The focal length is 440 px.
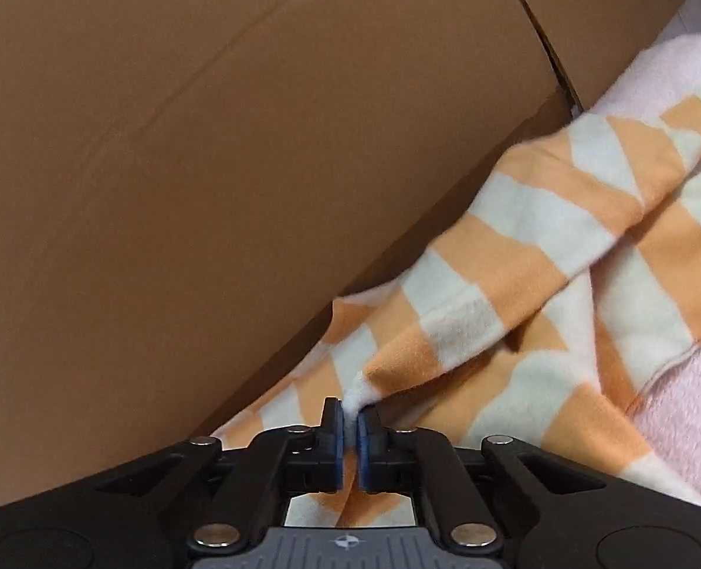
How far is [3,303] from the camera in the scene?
0.603ft

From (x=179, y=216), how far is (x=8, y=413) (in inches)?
6.80

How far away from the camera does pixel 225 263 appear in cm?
22.6

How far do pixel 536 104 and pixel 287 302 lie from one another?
0.208 m

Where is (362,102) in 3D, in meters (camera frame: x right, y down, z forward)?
(0.006, -0.097, 0.218)

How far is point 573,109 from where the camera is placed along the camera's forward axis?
0.888 feet

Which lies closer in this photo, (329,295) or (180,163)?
(180,163)

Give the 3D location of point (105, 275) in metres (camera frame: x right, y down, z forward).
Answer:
(-0.127, -0.006, 0.202)

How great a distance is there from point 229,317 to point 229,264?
0.105ft

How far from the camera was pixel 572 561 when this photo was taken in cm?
4.7

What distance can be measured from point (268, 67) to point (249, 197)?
0.067 m

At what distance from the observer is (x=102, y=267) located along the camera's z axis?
0.200 m

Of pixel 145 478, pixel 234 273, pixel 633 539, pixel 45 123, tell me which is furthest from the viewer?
pixel 234 273

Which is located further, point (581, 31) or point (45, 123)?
point (581, 31)

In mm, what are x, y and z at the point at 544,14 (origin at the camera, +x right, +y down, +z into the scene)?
(132, -188, 238)

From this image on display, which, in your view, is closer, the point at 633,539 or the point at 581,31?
the point at 633,539

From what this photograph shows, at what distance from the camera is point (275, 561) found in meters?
0.051

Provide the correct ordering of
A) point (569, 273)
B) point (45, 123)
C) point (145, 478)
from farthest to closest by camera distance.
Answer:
point (45, 123), point (569, 273), point (145, 478)

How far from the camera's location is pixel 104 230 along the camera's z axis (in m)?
0.194

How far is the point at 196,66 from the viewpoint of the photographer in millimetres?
181

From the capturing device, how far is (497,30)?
230mm

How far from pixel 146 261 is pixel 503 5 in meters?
0.261

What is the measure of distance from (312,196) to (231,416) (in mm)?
148
